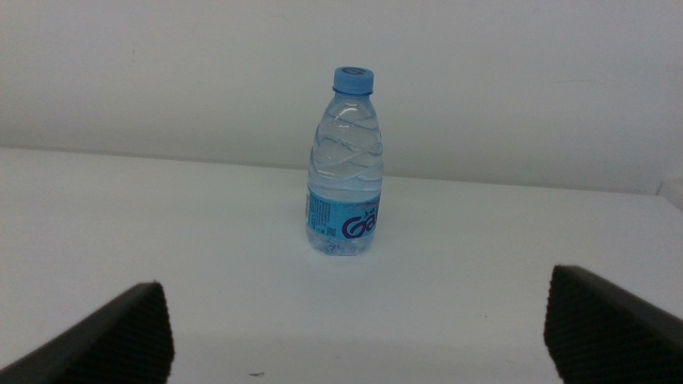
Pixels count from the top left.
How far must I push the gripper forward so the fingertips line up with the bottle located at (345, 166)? 0.270m.
